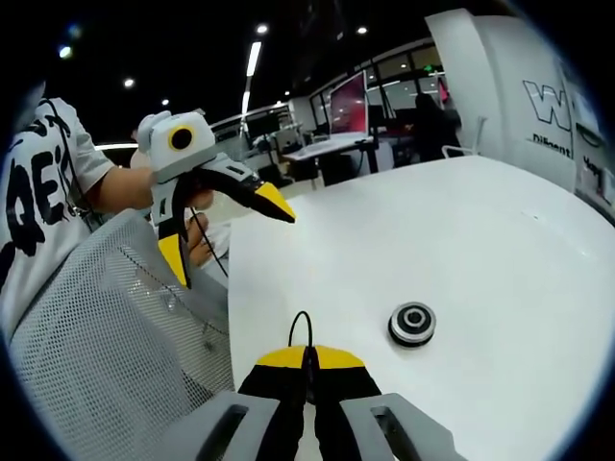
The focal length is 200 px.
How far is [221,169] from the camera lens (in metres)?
0.192

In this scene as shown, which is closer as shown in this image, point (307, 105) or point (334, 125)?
point (334, 125)

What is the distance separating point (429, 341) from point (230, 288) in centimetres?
26.3

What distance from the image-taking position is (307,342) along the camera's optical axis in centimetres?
18.0

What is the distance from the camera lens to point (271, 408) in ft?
0.150

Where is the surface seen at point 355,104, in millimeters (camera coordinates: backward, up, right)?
(-578, 491, 158)

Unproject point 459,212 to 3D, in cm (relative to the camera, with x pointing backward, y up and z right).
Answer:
(-30.8, 6.0, 28.6)

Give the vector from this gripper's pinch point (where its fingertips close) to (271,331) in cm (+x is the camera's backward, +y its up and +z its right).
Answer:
(-7.5, -3.2, -4.5)

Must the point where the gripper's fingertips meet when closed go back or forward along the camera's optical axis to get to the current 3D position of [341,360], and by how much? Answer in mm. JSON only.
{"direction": "back", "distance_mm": 43}

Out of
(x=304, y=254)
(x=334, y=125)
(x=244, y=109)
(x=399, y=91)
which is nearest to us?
(x=304, y=254)

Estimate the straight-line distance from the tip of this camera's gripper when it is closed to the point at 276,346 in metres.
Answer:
0.080

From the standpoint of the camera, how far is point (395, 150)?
1.812 m

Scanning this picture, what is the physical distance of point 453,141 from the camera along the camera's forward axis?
1.744 m

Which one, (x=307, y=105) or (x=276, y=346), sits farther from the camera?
(x=307, y=105)

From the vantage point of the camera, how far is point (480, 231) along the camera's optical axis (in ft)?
0.812

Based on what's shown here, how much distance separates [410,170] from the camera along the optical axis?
1.929ft

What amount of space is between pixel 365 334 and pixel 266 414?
0.149 m

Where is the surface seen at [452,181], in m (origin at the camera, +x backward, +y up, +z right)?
(-0.450, 0.178, 0.399)

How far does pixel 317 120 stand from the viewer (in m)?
4.771

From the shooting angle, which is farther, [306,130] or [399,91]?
[306,130]

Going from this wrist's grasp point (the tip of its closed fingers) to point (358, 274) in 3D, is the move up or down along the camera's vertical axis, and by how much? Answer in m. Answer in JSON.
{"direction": "up", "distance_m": 0.024}

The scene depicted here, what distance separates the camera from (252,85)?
3.354 metres

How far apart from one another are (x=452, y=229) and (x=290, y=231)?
0.961 ft

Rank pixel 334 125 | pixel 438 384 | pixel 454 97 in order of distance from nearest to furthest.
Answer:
pixel 438 384, pixel 334 125, pixel 454 97

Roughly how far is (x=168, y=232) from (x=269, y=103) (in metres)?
5.786

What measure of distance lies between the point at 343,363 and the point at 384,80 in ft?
15.494

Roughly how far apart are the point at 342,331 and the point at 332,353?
9.8 cm
